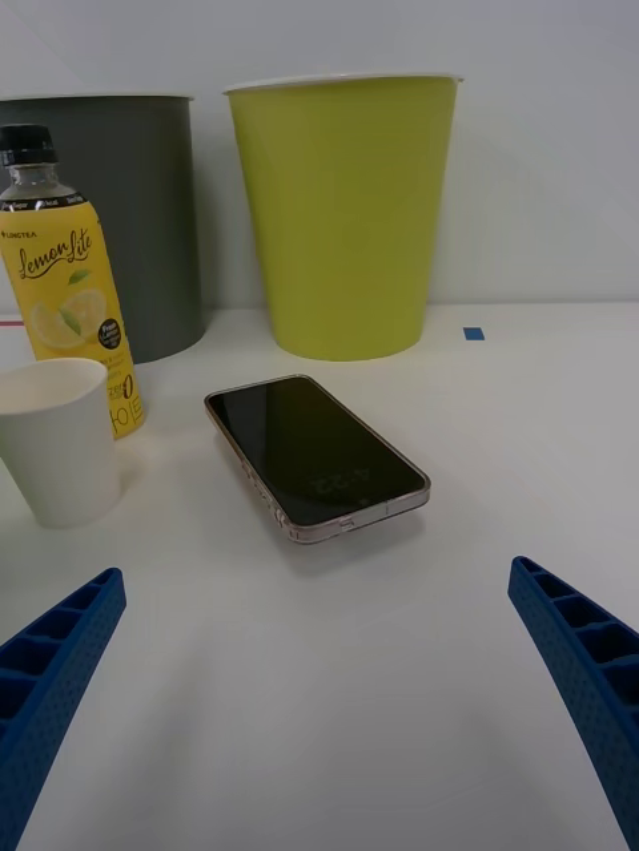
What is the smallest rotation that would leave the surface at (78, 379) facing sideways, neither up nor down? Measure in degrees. roughly 31°
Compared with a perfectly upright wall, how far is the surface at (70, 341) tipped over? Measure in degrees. roughly 4°
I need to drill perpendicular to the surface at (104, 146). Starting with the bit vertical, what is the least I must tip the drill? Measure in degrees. roughly 79°
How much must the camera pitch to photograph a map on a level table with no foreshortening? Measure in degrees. roughly 60°
